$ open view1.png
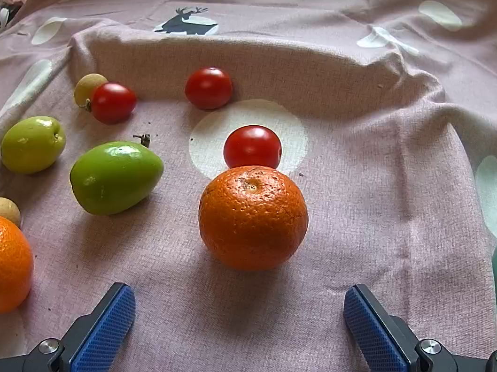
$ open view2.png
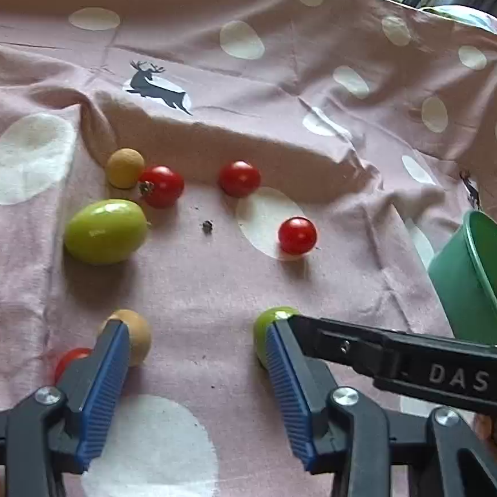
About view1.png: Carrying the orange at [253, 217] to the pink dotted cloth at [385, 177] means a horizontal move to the right in the frame.
